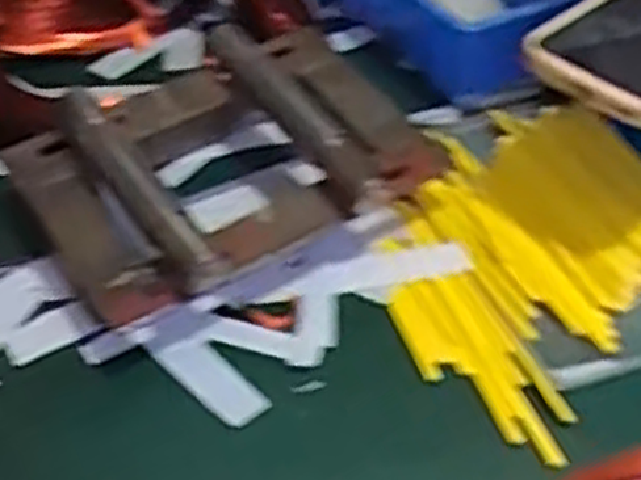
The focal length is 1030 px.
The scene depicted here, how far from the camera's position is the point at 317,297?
502 millimetres

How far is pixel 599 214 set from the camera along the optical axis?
55.8 cm

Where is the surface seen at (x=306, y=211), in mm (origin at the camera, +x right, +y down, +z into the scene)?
(-7, -14, 504)

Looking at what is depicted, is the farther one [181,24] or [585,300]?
[181,24]

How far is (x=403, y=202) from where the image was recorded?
1.789ft

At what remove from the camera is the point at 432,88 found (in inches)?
25.06

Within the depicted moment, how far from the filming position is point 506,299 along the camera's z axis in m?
0.51

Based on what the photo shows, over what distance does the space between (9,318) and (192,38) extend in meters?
0.25

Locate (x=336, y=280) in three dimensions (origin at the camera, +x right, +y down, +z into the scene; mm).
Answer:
(7, 20, 513)

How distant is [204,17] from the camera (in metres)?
0.69

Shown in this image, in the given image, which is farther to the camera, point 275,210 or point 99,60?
point 99,60

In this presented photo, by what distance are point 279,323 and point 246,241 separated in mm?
42

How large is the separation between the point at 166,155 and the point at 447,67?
0.18 meters

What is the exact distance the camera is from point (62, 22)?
69.0 centimetres

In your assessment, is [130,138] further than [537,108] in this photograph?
No

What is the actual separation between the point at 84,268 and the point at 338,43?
25.8 cm

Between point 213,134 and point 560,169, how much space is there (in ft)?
0.62

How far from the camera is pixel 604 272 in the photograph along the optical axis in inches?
20.12

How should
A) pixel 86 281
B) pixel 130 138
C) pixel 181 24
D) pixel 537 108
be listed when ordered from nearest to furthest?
1. pixel 86 281
2. pixel 130 138
3. pixel 537 108
4. pixel 181 24

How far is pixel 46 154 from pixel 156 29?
0.619 ft

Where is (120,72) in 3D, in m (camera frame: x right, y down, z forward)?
(-0.125, -0.105, 0.632)

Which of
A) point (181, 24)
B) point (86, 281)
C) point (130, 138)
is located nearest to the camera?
point (86, 281)

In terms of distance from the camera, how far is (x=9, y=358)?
0.48 meters
